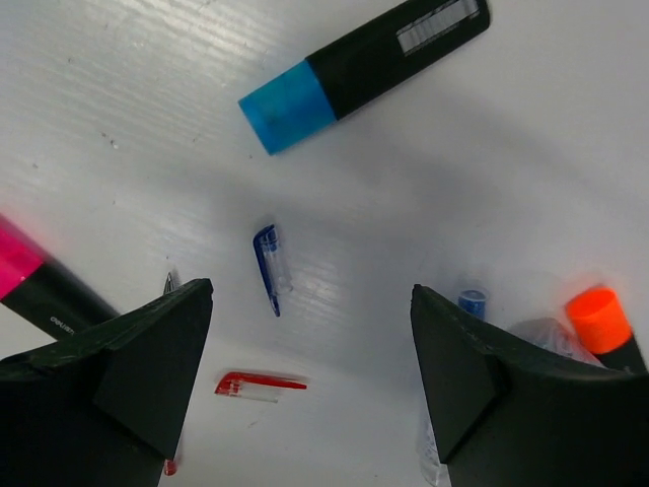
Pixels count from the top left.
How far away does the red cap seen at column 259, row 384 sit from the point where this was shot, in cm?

About 23.0 centimetres.

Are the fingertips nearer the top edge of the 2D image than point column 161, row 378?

Yes.

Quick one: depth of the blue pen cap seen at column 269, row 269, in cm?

About 20.1 centimetres.

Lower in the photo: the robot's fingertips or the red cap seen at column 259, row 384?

The red cap seen at column 259, row 384.

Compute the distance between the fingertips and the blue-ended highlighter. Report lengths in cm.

About 9.2 centimetres.

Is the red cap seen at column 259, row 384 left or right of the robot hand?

Left.

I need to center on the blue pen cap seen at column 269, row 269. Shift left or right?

Left.

